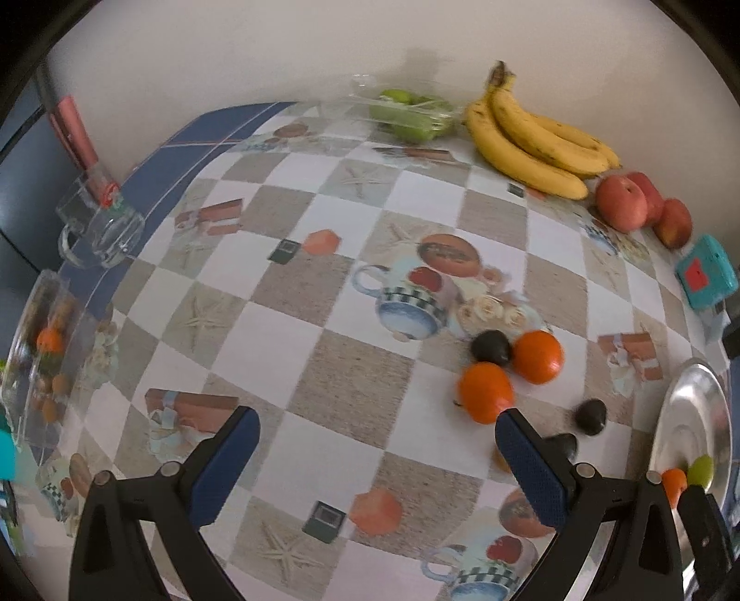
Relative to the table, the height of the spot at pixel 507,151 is 29 millimeters.
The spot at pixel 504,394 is 30 millimeters above the table.
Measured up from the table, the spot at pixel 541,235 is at 0 millimeters.
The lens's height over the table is 174 millimeters.
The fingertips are 41 millimeters off the table.
